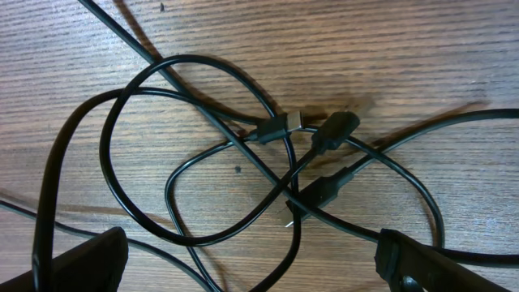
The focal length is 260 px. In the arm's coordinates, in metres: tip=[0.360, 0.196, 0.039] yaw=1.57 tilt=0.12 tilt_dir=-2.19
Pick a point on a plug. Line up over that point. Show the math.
Plug: at (319, 193)
Spot straight below the gripper: (266, 181)
Error right in the image ≈ 0.027 m
Error up in the image ≈ -0.001 m
Image right, in the arm's axes = (cos(yaw), sin(yaw)) = (cos(1.57), sin(1.57)) = (0.001, 1.000)
Image up, in the arm's axes = (-sin(yaw), cos(yaw)) = (-1.000, 0.001)
Move = error right × image right + error up × image up = 0.027 × (0.001, 1.000) + (-0.001) × (-1.000, 0.001) = (0.001, 0.027) m
Goal = tip + move = (0.360, 0.196) + (0.001, 0.027) = (0.361, 0.223) m
Distance to move = √(0.001² + 0.027²) = 0.027 m
Lined up before moving (within 0.02 m)? 0.027 ≥ 0.02, so no
